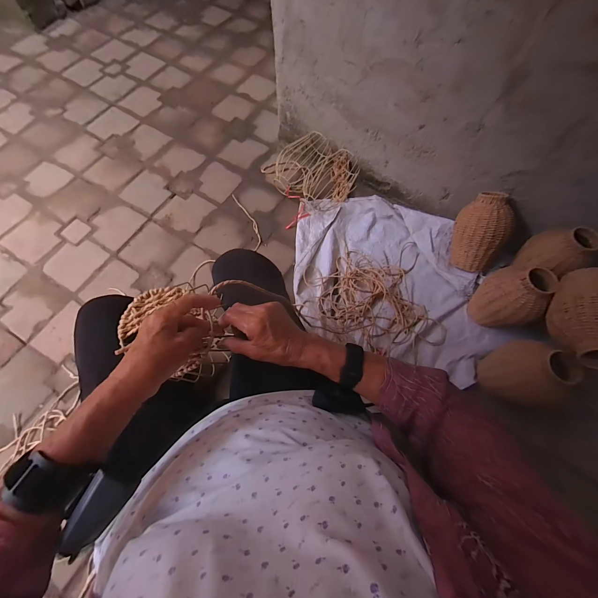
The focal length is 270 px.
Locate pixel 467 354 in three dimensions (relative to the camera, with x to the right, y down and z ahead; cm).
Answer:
(59.9, 19.7, 94.8)

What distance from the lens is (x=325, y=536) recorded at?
0.615 feet

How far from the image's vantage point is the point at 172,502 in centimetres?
26.2

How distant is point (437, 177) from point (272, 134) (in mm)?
805

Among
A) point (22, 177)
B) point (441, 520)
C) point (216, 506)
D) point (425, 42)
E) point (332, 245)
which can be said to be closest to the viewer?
point (441, 520)

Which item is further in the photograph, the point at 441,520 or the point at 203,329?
the point at 203,329

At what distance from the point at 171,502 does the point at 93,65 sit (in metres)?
2.23

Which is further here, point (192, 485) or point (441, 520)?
point (192, 485)

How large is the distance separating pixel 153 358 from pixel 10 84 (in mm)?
2175

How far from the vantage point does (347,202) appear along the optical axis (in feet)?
3.84

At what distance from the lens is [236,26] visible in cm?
173.6

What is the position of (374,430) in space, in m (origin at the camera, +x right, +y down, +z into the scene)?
(0.105, 0.183, 0.371)

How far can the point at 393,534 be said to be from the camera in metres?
0.19

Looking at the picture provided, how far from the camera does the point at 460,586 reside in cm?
15.5

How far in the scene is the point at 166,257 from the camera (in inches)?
41.44

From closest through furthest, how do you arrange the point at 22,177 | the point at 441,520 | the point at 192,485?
the point at 441,520
the point at 192,485
the point at 22,177

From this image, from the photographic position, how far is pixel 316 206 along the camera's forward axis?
3.786 ft

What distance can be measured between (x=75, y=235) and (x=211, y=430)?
116.9cm

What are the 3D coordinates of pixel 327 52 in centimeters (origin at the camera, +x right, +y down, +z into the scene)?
(9.1, -79.3, 86.0)

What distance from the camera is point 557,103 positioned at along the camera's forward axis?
70.3 centimetres

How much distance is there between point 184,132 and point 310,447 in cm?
153.9

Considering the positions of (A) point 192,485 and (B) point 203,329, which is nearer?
(A) point 192,485

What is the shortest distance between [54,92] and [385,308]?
2013 mm
